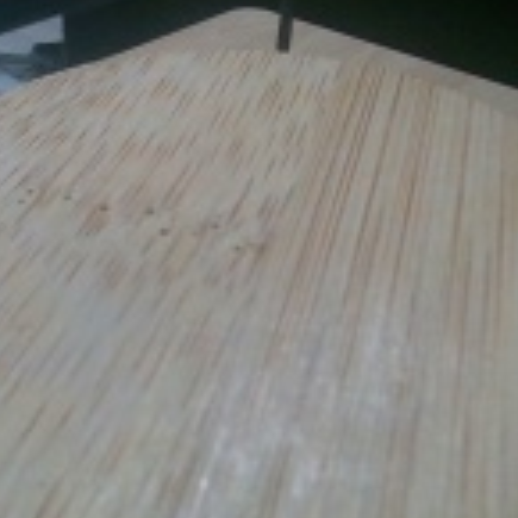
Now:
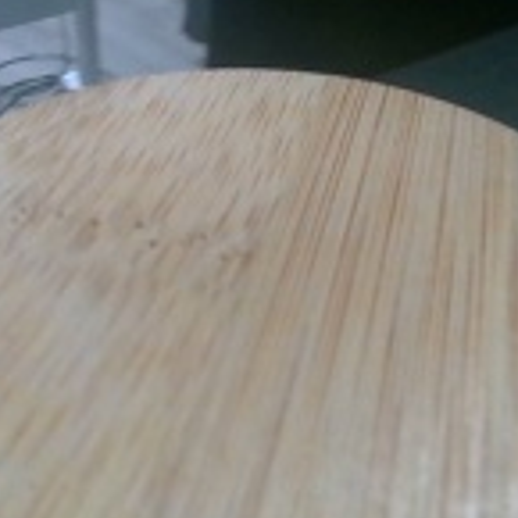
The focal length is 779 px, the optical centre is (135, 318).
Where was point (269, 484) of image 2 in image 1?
moved
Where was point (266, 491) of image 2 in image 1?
moved
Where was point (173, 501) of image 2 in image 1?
moved
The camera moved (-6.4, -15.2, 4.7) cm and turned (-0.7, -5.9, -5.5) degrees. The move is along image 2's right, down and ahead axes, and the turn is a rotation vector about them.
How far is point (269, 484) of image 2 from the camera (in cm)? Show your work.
Same point in image 1: it moved, so can't triangulate
Depth by eye ≈ 4.6 cm
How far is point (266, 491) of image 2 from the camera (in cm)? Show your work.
Same point in image 1: it moved, so can't triangulate
Depth by eye ≈ 4.5 cm
